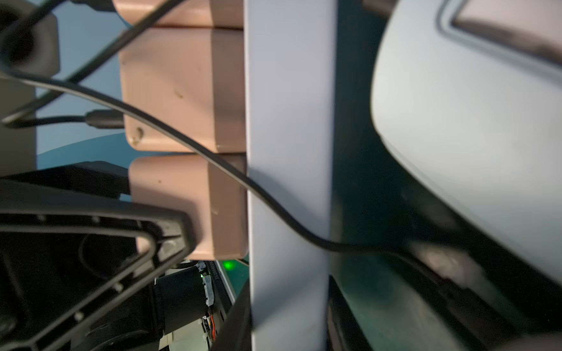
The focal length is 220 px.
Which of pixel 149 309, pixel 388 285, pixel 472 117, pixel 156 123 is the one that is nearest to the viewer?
pixel 472 117

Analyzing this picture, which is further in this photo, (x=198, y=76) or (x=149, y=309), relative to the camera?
(x=149, y=309)

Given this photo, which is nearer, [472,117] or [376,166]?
[472,117]

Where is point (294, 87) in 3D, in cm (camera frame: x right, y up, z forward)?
(0.4, 2.4, 6.2)

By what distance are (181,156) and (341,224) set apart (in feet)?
0.298

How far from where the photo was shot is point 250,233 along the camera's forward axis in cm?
7.1

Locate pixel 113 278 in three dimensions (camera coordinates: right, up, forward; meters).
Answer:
(-0.061, -0.035, 0.080)

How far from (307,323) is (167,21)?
0.105 meters

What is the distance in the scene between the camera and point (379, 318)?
0.110m

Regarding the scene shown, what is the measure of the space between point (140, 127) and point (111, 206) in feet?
0.090

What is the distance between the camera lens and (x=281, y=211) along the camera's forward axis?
0.220ft

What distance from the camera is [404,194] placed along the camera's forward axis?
9.6 centimetres

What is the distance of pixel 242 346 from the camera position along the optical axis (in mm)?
74

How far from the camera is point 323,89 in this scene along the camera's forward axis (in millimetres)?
62

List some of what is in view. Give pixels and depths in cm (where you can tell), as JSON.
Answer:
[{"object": "pale blue mouse", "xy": [477, 140], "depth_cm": 4.6}, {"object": "thin black cable", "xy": [271, 203]}, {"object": "end adapter", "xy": [177, 196], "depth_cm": 7.9}]

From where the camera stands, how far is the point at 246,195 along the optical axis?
0.080 meters

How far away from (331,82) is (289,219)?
40 millimetres

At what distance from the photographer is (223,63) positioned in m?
0.069
